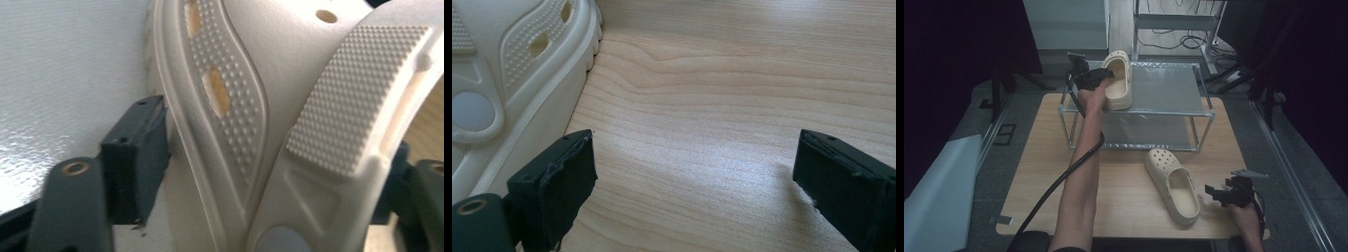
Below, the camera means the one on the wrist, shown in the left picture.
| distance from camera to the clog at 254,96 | 0.08 m |
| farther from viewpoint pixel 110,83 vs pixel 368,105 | Pixel 110,83 |
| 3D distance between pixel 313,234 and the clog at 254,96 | 0.04 m |
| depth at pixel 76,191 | 0.06 m |
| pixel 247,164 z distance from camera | 0.08 m |
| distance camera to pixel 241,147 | 0.08 m |
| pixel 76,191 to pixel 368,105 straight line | 0.07 m |
